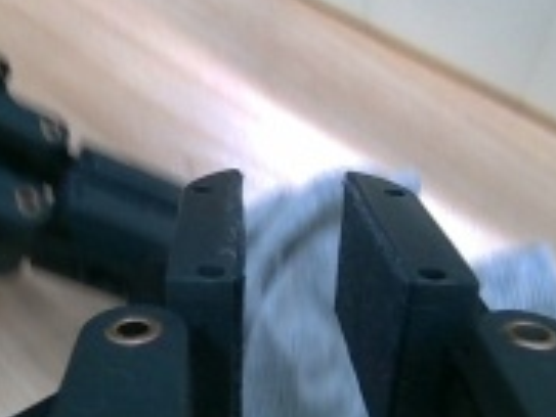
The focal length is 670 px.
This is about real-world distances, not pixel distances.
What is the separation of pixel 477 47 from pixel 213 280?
0.156 metres

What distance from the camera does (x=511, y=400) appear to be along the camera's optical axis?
0.059 m

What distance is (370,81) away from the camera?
0.220 m

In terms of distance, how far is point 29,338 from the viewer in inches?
6.77

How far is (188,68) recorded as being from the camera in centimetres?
22.5

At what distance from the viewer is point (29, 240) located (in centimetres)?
13.0

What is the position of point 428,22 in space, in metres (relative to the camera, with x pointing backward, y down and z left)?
(-0.207, -0.057, -0.046)

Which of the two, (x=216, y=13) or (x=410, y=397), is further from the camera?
(x=216, y=13)

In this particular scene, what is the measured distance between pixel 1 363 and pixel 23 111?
0.067 m

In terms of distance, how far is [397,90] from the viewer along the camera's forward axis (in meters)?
0.218

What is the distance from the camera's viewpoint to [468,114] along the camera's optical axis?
0.212 metres

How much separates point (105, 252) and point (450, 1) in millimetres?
123

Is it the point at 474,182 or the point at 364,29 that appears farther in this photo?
the point at 364,29

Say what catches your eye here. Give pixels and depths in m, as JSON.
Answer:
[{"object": "sock", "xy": [293, 375], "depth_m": 0.133}]

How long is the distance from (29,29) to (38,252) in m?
0.134

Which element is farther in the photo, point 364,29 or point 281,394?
point 364,29

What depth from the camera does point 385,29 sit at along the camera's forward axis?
22.1 cm

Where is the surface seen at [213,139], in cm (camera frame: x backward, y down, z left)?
(-20.8, -2.2, 2.0)
